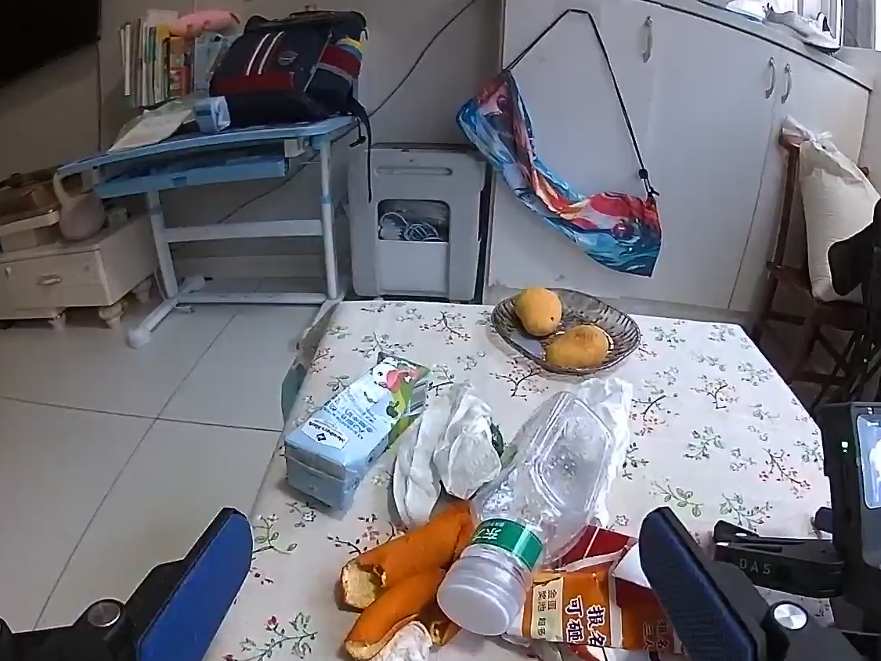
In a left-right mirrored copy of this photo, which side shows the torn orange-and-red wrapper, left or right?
Left.

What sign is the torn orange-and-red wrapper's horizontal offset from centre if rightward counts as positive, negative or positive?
Positive.

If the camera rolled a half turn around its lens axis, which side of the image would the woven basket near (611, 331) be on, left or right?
Left.

